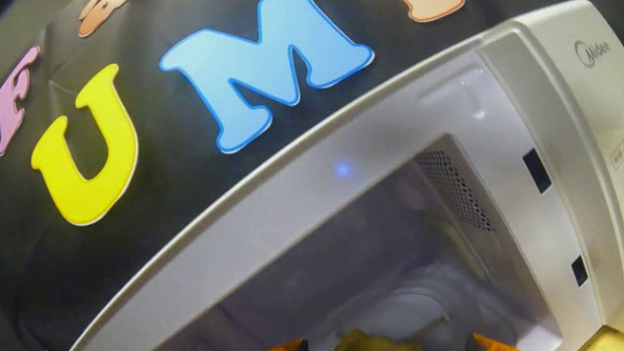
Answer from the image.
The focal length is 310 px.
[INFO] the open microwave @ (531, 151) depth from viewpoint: 116 mm.
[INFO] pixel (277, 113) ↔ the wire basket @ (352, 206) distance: Not in frame.
